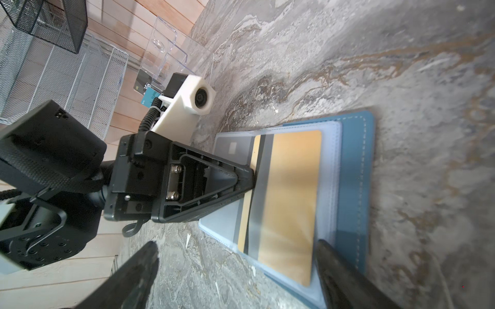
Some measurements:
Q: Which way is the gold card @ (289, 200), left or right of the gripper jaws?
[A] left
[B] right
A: B
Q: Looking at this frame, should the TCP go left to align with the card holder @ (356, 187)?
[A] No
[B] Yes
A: A
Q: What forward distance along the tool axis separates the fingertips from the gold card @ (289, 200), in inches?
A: 0.9 in
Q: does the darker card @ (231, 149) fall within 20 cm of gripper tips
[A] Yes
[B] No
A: A
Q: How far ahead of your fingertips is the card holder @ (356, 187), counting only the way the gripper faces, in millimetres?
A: 9 mm
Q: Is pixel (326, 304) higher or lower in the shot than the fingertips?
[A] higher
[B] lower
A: B
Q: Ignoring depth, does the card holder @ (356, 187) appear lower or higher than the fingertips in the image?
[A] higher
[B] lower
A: A
